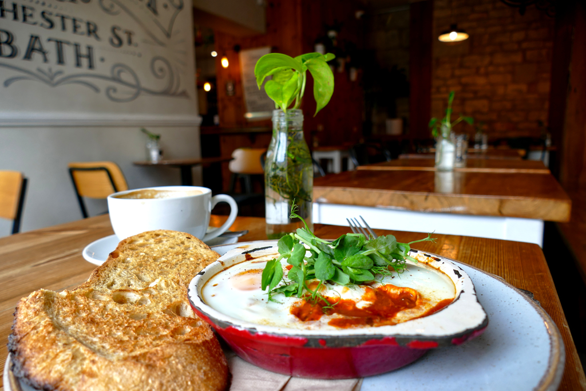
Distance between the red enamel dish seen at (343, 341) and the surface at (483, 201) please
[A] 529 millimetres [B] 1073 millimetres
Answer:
[A] 529 millimetres
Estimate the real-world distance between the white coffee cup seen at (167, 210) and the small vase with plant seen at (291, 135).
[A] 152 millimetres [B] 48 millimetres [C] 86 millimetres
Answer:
[A] 152 millimetres
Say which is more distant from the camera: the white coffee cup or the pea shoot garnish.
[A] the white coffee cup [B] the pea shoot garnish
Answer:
[A] the white coffee cup
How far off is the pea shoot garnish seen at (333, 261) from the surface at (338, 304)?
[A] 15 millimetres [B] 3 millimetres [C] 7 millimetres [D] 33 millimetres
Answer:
[D] 33 millimetres
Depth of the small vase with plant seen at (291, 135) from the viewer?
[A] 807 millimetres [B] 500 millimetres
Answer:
[B] 500 millimetres
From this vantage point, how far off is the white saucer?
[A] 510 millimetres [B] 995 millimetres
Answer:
[A] 510 millimetres
